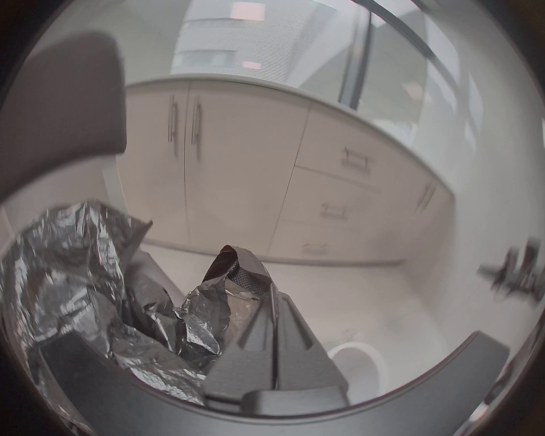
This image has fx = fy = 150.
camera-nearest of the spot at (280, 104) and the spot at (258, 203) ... spot at (280, 104)
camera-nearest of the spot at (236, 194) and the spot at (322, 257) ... spot at (236, 194)
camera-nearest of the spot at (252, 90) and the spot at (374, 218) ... spot at (252, 90)
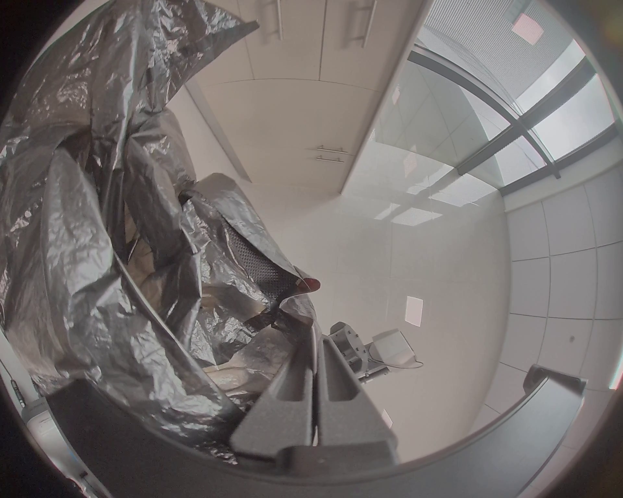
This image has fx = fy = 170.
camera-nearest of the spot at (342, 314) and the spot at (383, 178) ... spot at (342, 314)
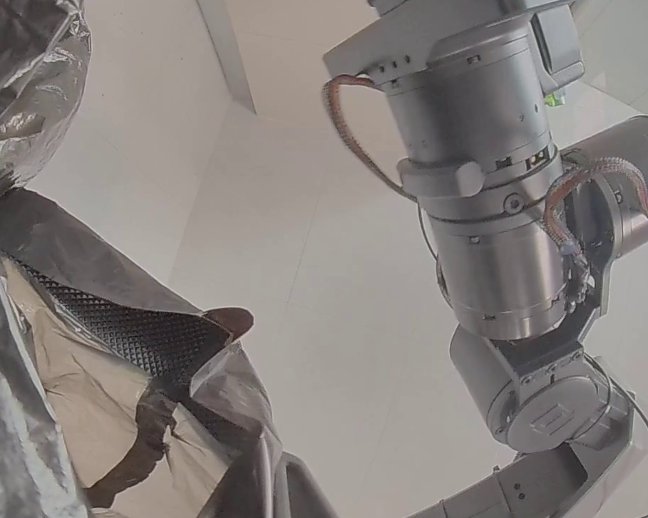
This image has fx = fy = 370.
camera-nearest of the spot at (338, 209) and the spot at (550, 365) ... spot at (550, 365)
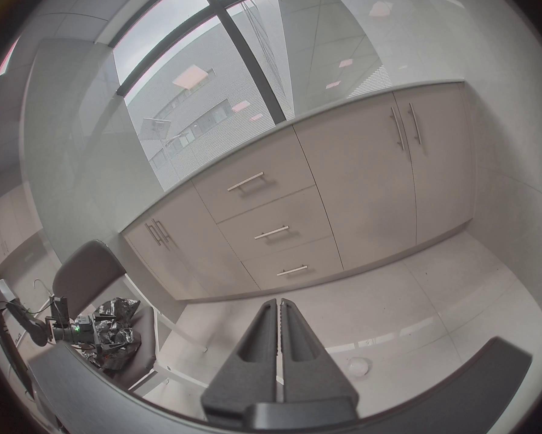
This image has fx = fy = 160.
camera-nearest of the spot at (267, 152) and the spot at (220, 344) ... spot at (267, 152)
